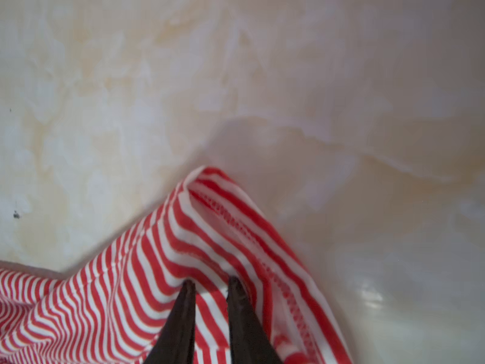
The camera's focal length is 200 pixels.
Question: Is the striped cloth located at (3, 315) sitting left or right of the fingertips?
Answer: For the striped cloth located at (3, 315), it's left.

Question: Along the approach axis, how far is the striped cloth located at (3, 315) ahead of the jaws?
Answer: Approximately 0.051 m.

